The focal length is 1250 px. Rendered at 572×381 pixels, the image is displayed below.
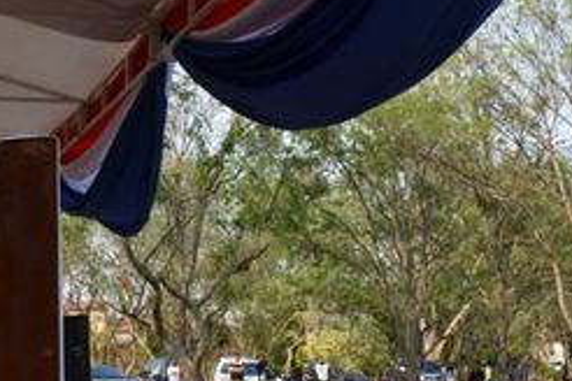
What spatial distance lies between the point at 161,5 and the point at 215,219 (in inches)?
693

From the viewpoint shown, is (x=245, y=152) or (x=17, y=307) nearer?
(x=17, y=307)

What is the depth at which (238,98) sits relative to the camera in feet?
17.5

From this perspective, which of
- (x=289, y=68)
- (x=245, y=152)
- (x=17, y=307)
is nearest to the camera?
(x=17, y=307)

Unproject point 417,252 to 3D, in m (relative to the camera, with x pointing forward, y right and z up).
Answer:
(26.33, 2.70, -1.28)

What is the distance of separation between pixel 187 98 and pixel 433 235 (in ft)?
25.6

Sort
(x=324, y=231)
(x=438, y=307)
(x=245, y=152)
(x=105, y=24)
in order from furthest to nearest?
1. (x=438, y=307)
2. (x=324, y=231)
3. (x=245, y=152)
4. (x=105, y=24)

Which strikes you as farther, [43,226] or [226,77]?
[226,77]

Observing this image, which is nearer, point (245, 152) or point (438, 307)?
point (245, 152)

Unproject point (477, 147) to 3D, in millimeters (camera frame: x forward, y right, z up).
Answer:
(24341, 3636, 822)

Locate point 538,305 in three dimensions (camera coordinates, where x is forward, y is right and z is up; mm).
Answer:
(35100, 6864, -3149)

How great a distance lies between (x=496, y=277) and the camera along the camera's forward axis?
28.6 m

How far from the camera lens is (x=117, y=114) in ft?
24.2

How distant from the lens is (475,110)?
2314cm

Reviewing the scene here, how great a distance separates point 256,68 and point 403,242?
2113 centimetres

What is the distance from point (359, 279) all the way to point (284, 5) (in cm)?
2593

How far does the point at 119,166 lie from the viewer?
7.62 metres

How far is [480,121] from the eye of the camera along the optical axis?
2321 cm

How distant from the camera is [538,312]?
3795 centimetres

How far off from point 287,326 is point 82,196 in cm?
2882

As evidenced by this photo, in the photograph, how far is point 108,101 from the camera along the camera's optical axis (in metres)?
7.86

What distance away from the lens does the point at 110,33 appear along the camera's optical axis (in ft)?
21.7

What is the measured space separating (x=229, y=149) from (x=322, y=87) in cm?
1703
